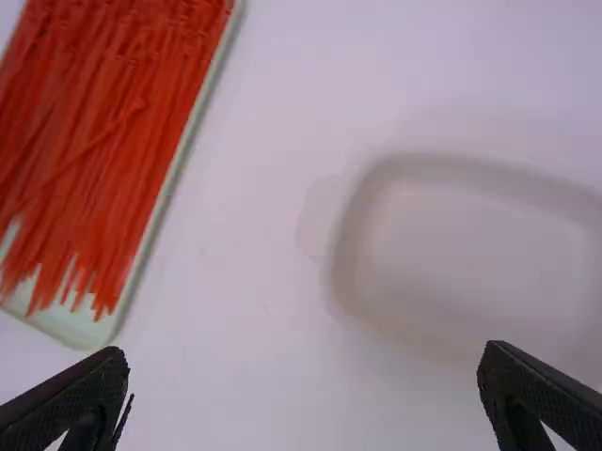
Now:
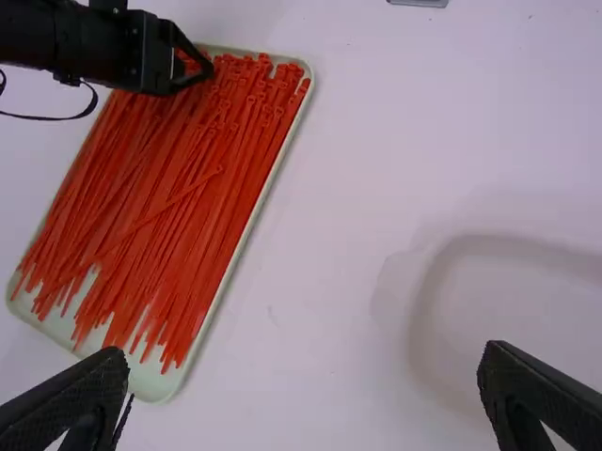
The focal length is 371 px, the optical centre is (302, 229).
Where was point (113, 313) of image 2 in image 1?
[40, 265]
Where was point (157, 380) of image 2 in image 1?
[88, 327]
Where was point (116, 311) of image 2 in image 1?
[42, 263]
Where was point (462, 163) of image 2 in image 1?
[395, 83]
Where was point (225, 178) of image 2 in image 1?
[148, 114]
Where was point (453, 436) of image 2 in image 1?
[385, 358]
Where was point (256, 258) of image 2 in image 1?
[186, 197]
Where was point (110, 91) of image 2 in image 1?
[14, 23]
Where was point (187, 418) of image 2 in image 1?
hidden
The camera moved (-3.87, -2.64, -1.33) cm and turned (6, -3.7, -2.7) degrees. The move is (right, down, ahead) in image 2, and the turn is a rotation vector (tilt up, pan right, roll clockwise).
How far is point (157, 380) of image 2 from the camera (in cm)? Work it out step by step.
In image 1: (88, 327)
Lens distortion: small
With the camera's turn undone = (88, 327) rotated by (-6, 3.7, 2.7) degrees = (107, 356)
Parallax in x = 107 - 157 = -50 px
Pixels from centre = 107 - 302 = -195 px
Depth = (focal length * move right - pixels from centre * move ahead) / parallax = (371 * (-3.87) - (-195) * (-1.33)) / (-50) = (-1435.77 - 259.35) / (-50) = -1695.12 / (-50) = 33.9 cm
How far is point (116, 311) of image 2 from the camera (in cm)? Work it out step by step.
In image 1: (42, 263)
Lens distortion: small
With the camera's turn undone = (42, 263) rotated by (-6, 3.7, 2.7) degrees = (71, 289)
Parallax in x = 71 - 116 = -45 px
Pixels from centre = 71 - 302 = -231 px
Depth = (focal length * move right - pixels from centre * move ahead) / parallax = (371 * (-3.87) - (-231) * (-1.33)) / (-45) = (-1435.77 - 307.23) / (-45) = -1743 / (-45) = 38.7 cm
